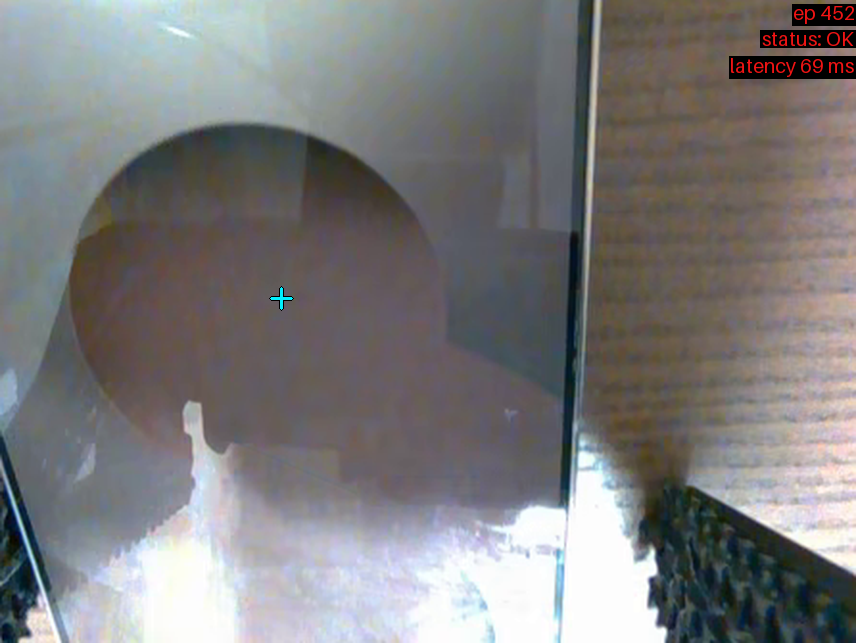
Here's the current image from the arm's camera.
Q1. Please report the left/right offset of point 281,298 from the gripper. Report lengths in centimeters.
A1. 1.0 cm left

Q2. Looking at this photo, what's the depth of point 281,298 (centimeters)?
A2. 8.2 cm

